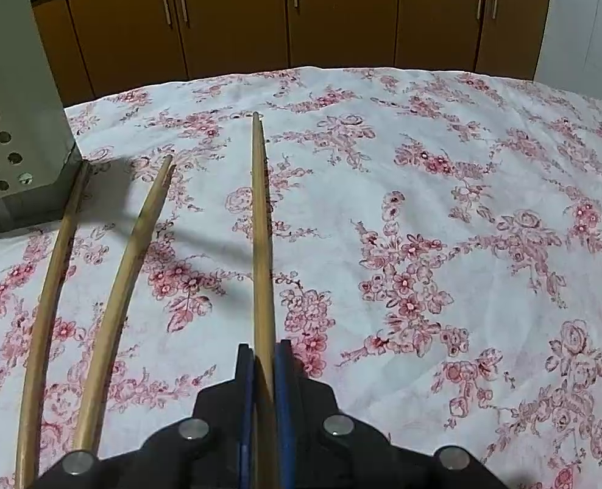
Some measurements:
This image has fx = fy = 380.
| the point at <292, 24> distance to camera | 46.5 in |
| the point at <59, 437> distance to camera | 4.1 in |
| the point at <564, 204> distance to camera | 7.8 in |
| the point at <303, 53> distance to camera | 50.2 in |
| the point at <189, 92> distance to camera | 11.5 in |
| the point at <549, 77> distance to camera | 52.0 in |
